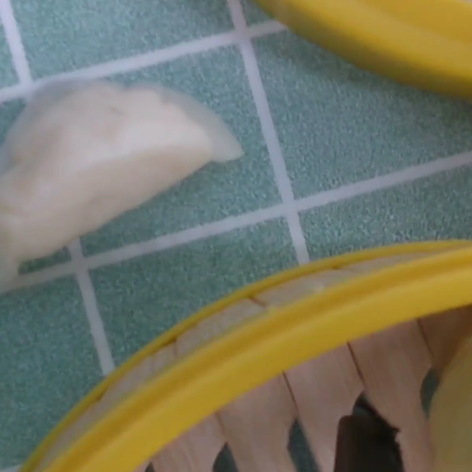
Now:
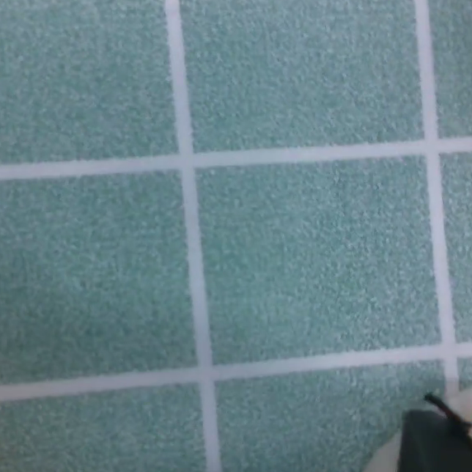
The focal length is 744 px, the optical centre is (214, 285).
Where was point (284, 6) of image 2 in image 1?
out of view
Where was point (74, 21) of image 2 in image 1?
out of view
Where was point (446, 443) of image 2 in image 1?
on the gripper
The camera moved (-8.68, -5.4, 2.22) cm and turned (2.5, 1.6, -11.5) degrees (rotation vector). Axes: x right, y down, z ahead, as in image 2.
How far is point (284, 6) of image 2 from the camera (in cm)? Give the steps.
In image 1: out of view, so can't triangulate
Estimated depth ≈ 14.0 cm
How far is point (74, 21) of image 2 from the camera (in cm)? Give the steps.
In image 1: out of view, so can't triangulate
Estimated depth ≈ 13.6 cm
